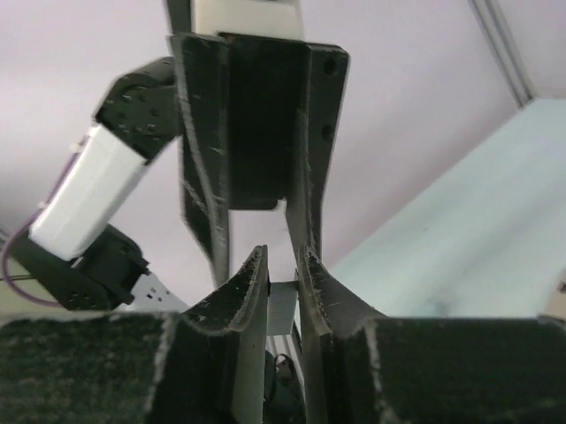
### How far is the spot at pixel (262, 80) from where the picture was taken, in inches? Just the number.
6.9

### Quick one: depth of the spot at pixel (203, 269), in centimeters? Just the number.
78.5

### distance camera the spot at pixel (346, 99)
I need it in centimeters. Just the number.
71.0

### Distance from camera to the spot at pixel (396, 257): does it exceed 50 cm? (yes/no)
Yes.

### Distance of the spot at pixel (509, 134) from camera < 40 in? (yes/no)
Yes.

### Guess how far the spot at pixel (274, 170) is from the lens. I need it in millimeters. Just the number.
193

